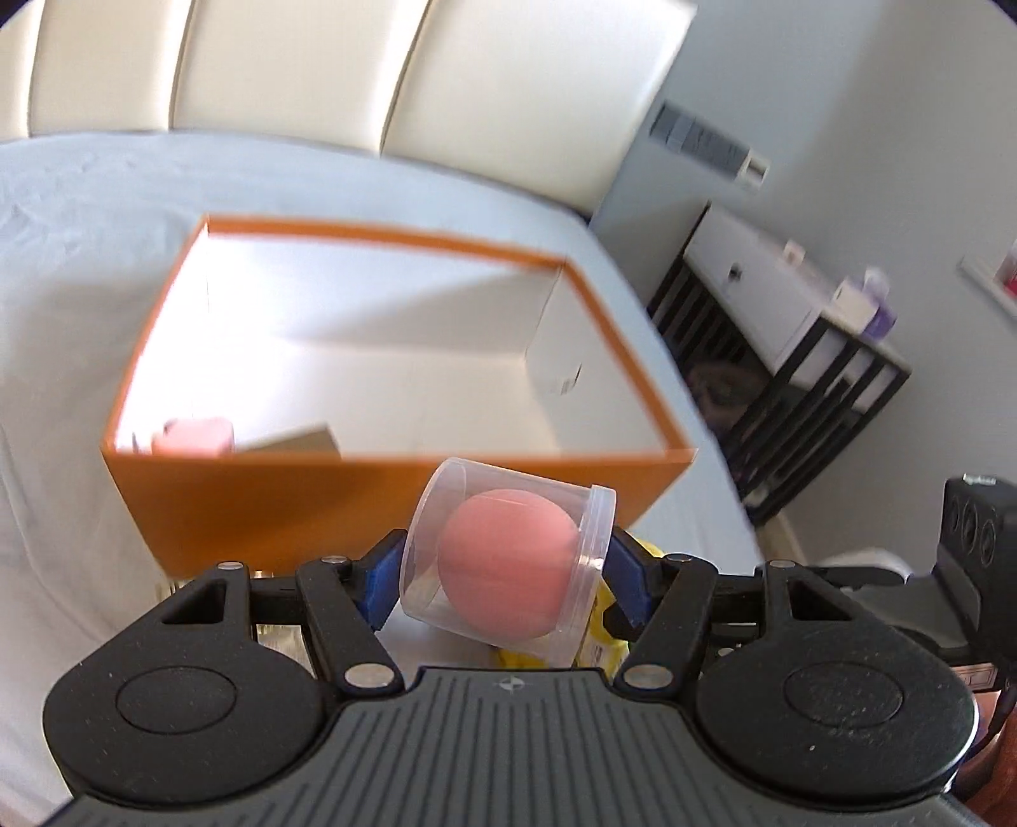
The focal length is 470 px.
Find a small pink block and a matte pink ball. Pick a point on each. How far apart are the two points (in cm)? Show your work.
Small pink block: pixel (185, 437), depth ~ 22.2 cm
Matte pink ball: pixel (506, 546), depth ~ 12.8 cm
Gap in the image plane ~ 18.5 cm
Depth gap = 22.2 - 12.8 = 9.4 cm
Straight-line distance = sqrt(gap in the image plane**2 + depth gap**2) = sqrt(18.5**2 + 9.4**2) = 20.8 cm
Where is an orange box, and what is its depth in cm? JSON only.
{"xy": [429, 348], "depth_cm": 41.6}
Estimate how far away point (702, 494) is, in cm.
42.9
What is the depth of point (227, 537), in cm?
19.0
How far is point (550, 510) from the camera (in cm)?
13.4
